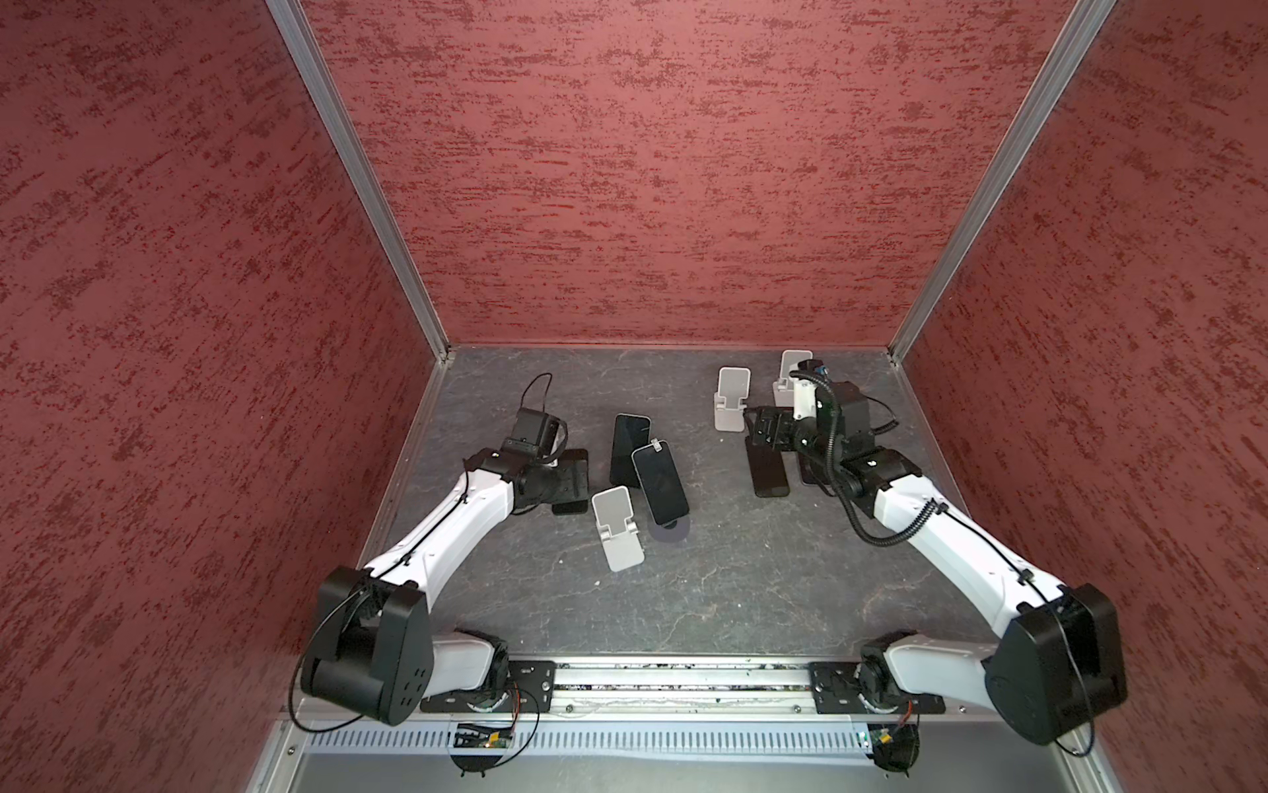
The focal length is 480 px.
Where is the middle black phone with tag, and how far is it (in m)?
(767, 468), 1.014 m
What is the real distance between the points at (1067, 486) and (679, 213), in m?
0.828
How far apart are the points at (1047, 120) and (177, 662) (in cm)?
148.9
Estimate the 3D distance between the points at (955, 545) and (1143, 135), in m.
0.649
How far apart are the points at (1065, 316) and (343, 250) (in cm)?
124.6
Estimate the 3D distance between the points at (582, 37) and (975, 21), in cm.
60.4
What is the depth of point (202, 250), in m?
0.595
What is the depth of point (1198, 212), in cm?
58.9
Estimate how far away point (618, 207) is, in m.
0.961
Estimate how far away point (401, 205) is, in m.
0.972
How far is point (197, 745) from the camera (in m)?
0.595
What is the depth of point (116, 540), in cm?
50.9
